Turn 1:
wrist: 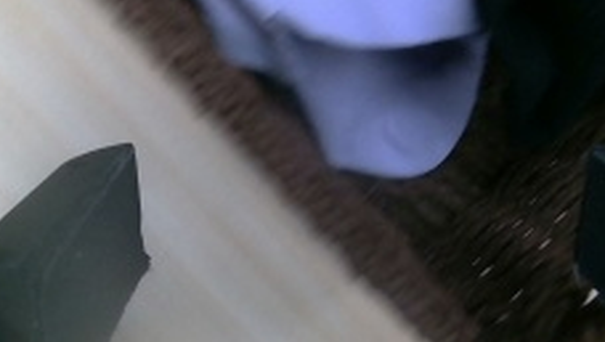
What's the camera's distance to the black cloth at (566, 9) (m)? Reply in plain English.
Roughly 0.189 meters from the viewpoint.
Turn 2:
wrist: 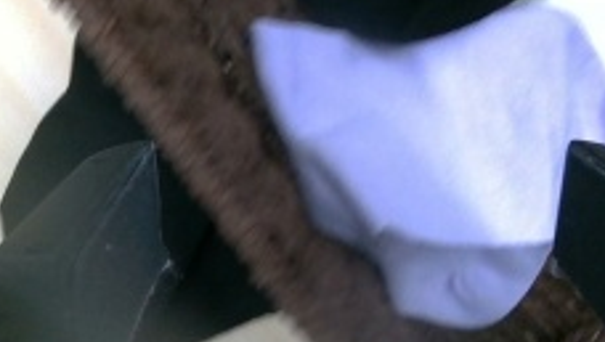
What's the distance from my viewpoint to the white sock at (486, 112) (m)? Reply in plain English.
About 0.203 meters from the camera.
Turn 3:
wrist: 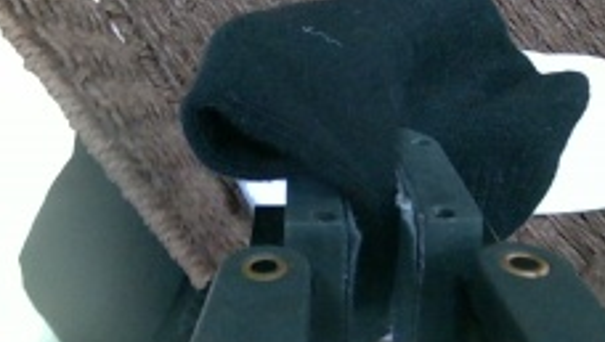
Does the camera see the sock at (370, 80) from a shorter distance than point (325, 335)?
no
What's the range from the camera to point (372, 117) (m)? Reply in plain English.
That's 0.107 meters.
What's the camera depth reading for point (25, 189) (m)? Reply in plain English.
Maybe 0.318 meters.
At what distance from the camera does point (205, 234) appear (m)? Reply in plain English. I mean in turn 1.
0.259 meters or so.
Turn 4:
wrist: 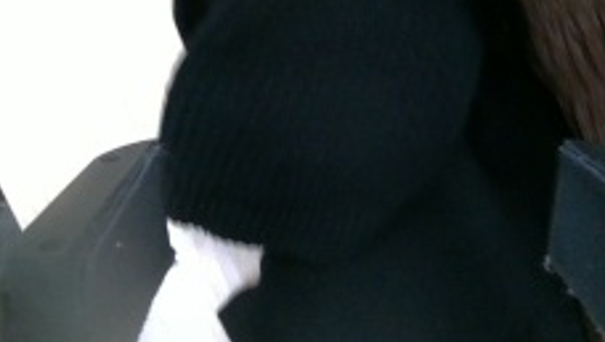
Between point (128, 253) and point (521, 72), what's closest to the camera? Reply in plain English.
Point (128, 253), I think.
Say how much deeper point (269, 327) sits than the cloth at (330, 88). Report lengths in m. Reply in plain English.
Around 0.035 meters, I think.
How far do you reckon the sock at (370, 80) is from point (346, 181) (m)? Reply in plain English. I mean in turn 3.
About 0.030 meters apart.
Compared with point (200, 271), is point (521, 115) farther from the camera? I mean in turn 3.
no
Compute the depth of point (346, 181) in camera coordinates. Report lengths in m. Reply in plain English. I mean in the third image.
I'd estimate 0.092 meters.
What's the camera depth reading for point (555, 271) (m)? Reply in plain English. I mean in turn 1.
Looks like 0.167 meters.
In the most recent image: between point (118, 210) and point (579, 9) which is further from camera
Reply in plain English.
I think point (579, 9).
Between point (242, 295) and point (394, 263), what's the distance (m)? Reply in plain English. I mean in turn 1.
Best guess: 0.097 meters.
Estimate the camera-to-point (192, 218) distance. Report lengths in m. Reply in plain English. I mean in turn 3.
Depth: 0.219 meters.
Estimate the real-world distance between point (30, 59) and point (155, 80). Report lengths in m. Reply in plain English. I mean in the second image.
Somewhere around 0.144 meters.
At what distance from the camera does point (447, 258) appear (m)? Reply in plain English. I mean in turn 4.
Somewhere near 0.194 meters.
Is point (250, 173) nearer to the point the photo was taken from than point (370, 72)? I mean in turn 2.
yes
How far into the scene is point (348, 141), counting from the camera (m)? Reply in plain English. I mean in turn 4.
Around 0.175 meters.
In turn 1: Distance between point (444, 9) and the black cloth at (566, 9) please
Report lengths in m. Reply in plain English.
0.042 meters or so.
